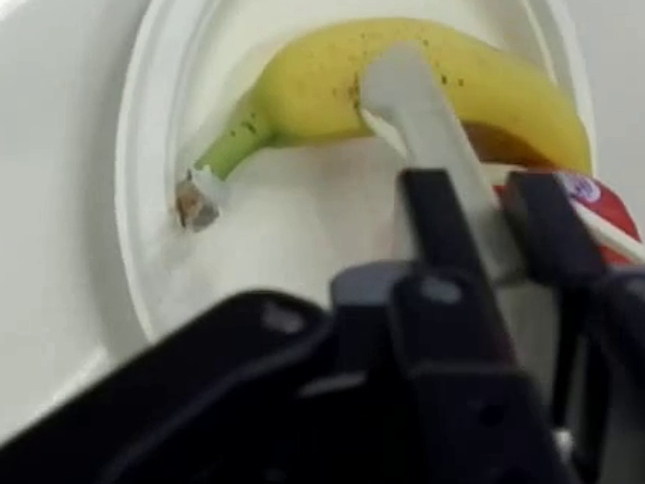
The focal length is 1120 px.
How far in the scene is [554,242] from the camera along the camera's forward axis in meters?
0.146

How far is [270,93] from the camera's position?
367mm

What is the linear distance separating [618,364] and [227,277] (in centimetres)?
26.7

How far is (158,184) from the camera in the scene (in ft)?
1.122

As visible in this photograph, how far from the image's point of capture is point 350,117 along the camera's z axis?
14.75 inches

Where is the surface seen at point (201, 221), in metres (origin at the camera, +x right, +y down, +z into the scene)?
(-0.038, -0.007, 0.345)

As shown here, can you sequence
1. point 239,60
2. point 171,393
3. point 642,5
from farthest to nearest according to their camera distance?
point 642,5
point 239,60
point 171,393

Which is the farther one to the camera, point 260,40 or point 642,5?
point 642,5

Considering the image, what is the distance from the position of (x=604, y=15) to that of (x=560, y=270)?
386 millimetres

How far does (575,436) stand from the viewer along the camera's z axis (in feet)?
0.451

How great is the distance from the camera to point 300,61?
37.0 cm

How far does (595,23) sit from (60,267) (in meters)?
0.275

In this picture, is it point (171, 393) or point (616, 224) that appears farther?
point (616, 224)

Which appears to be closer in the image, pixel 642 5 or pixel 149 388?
pixel 149 388

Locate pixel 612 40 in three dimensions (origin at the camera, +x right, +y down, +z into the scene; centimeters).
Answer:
(13.0, -9.1, 50.4)

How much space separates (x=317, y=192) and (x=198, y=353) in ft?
0.950

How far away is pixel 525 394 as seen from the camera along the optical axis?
10.4 cm

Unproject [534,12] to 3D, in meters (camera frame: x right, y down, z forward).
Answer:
(0.085, -0.093, 0.449)

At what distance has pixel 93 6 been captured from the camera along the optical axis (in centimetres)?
33.8

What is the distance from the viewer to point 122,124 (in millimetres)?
335

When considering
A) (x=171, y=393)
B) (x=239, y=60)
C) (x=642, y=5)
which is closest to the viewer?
(x=171, y=393)

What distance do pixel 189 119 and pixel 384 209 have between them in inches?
3.87

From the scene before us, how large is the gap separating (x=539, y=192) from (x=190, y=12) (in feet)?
0.685
